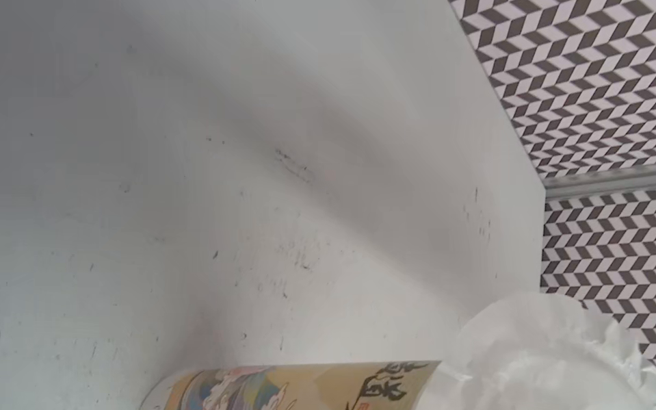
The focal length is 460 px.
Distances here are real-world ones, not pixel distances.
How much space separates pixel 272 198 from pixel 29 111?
0.459ft

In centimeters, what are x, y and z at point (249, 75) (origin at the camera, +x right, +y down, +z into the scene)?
(-4.7, -7.5, 32.8)

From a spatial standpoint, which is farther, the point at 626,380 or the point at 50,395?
the point at 50,395

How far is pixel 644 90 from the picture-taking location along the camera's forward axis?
0.620 metres

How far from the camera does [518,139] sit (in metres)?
0.776

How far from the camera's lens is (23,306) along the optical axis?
21.2cm

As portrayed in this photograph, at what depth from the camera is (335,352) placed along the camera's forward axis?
359 millimetres

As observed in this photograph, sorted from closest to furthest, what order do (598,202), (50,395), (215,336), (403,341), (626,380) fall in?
(626,380)
(50,395)
(215,336)
(403,341)
(598,202)

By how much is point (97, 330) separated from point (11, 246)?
4.8 cm

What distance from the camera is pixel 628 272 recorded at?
74.1 centimetres

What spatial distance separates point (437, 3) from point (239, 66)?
324mm

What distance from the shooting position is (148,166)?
26.5cm

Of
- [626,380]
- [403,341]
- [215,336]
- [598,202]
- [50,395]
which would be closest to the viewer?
[626,380]

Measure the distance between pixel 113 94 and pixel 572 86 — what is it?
60.8cm

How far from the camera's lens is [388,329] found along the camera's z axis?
42.3 centimetres

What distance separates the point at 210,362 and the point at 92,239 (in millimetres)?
89

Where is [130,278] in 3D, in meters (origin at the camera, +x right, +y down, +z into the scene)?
(-0.096, 0.037, 0.248)

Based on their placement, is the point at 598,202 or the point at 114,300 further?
the point at 598,202

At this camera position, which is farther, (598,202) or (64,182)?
(598,202)

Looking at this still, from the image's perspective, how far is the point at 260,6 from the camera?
0.345 m

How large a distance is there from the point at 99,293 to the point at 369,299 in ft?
0.744

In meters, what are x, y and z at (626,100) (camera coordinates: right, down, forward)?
(0.442, -0.144, 0.644)

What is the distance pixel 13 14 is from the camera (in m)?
0.230
